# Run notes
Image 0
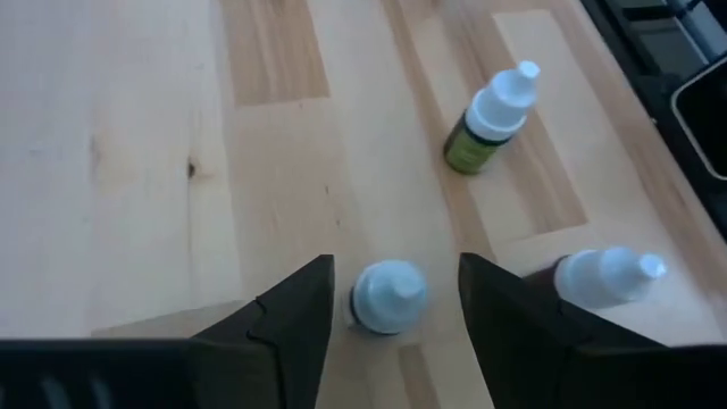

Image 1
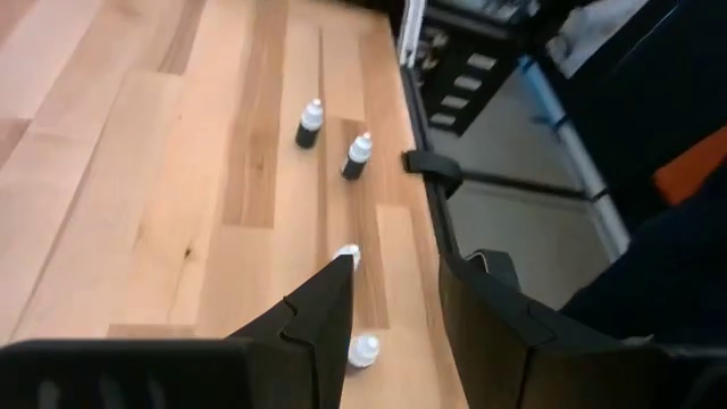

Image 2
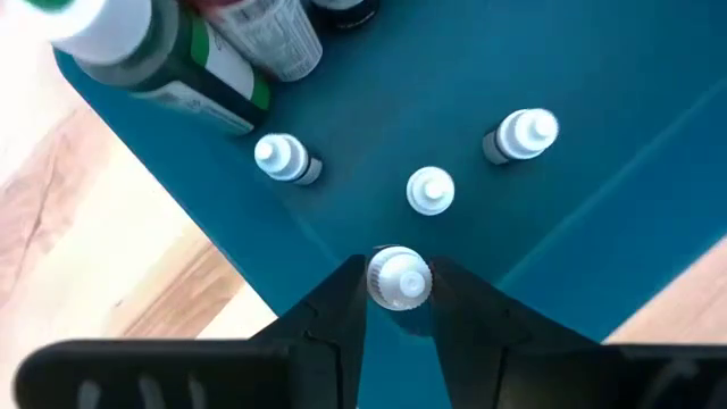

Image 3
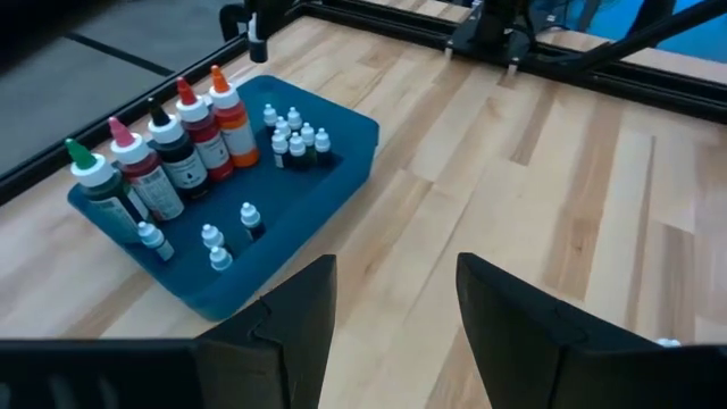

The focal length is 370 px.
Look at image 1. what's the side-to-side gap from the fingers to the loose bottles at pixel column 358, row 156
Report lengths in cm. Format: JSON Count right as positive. {"right_cm": -1.7}
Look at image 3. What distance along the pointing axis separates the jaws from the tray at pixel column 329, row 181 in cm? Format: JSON {"answer_cm": 24.4}
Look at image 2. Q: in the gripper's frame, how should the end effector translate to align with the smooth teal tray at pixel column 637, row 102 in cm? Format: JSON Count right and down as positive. {"right_cm": 10.9, "down_cm": -4.4}
